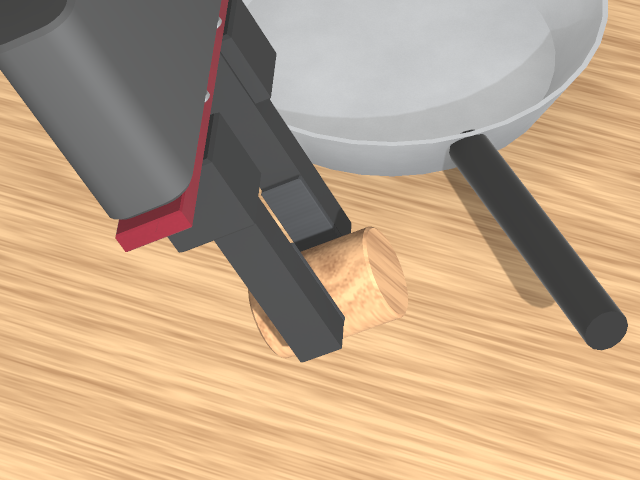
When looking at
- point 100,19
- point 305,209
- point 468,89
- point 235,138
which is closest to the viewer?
point 100,19

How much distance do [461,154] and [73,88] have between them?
66.0cm

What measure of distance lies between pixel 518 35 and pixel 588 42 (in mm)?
65

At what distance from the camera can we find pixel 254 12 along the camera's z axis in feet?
4.393

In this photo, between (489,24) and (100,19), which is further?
(489,24)

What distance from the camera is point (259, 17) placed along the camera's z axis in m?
1.336

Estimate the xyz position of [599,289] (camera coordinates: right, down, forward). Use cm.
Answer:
(13.1, 2.3, 108.9)

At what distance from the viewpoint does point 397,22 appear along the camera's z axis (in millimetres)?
1330

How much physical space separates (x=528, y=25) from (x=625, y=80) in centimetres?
6.8

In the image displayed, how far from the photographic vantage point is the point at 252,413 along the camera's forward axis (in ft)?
3.717

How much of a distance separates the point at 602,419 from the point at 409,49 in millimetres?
284

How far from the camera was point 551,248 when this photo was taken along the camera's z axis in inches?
43.96

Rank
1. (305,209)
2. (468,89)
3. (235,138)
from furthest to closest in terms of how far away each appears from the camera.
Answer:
(468,89) > (305,209) > (235,138)

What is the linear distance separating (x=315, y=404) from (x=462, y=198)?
6.38 inches

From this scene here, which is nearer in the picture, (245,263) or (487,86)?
(245,263)

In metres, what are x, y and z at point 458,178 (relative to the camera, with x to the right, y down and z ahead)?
(0.074, -0.033, 1.245)

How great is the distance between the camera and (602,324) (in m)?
1.075

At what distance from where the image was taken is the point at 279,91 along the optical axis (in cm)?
129.1

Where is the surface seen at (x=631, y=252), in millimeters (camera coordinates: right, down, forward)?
(162, 6, 1203)

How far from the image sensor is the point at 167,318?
3.865ft

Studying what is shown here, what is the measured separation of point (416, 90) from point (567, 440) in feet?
0.844

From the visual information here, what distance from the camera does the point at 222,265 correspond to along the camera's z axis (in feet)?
3.948
